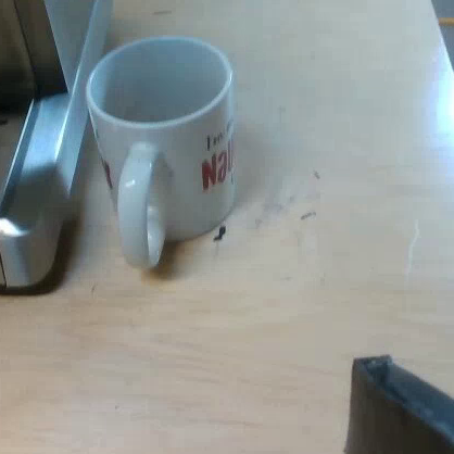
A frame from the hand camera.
Jaw opening for the mug? Round it.
Answer:
Around 8 cm.
What's the depth of the mug in this frame? Round it.
Answer:
Around 39 cm.
How long is the mug please? Round it.
Answer:
Around 12 cm.
